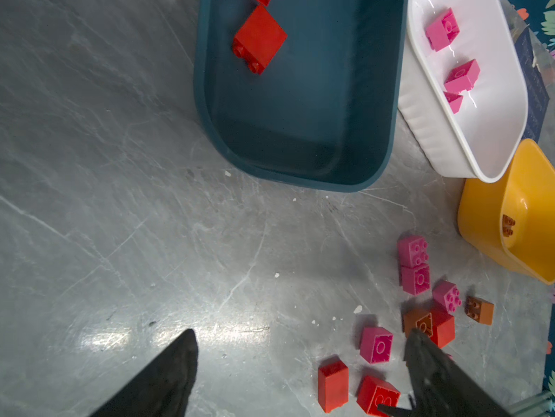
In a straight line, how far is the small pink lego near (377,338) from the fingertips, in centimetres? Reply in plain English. Straight-line range from the fingertips to the small pink lego near (377,338): 22.1 cm.
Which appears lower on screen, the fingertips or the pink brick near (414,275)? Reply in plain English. In the photo, the fingertips appear lower than the pink brick near (414,275).
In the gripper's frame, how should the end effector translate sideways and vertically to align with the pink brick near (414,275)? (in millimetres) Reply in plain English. To center the pink brick near (414,275) on the tool axis, the gripper moves 135 mm to the right and 118 mm down.
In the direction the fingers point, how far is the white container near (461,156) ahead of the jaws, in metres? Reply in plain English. The along-axis distance from the fingertips to the white container near (461,156) works out to 0.214 m.
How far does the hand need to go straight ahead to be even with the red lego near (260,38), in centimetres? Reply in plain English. The remaining forward travel before the fingers are even with the red lego near (260,38) is 17.8 cm.
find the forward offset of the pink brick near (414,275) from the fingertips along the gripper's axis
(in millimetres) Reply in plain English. The axial distance from the jaws to the pink brick near (414,275) is 166 mm.
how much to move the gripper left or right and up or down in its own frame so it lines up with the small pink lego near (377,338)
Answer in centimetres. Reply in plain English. In the gripper's frame, pointing the fingers straight at the small pink lego near (377,338) calls for a shift of 8.2 cm to the right and 16.6 cm down.
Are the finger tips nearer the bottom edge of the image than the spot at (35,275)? Yes.
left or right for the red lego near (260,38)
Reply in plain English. Compared with the jaws, the red lego near (260,38) is off to the left.
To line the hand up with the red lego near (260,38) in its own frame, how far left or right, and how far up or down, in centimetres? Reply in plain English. To line the gripper up with the red lego near (260,38) in its own frame, it should move 4.0 cm to the left and 11.8 cm up.
